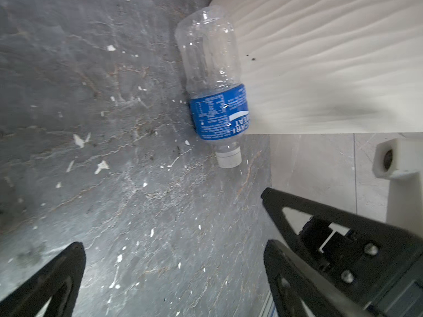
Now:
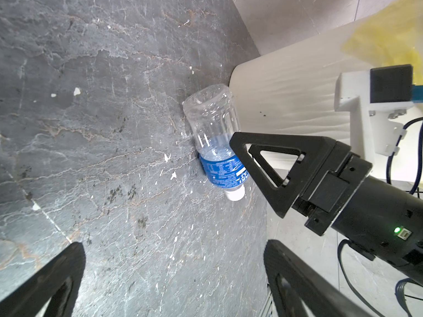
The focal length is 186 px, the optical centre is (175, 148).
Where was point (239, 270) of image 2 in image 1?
[237, 260]
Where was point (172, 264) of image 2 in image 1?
[118, 294]
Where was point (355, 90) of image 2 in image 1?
out of view
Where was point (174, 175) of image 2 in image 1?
[104, 165]
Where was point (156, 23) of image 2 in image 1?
out of view
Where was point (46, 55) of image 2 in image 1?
out of view
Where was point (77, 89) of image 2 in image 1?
out of view
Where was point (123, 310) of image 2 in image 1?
out of view
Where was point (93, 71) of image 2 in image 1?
out of view
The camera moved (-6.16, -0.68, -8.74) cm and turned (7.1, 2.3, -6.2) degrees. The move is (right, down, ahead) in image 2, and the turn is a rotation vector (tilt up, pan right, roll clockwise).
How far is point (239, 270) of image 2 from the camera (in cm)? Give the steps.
Match in image 1: (237, 260)
Lens distortion: small, but non-square pixels can throw off triangulation
Estimated depth: about 39.8 cm
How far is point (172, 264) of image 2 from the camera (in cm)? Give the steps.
Match in image 1: (118, 294)
Lens distortion: small, but non-square pixels can throw off triangulation
Estimated depth: about 22.1 cm
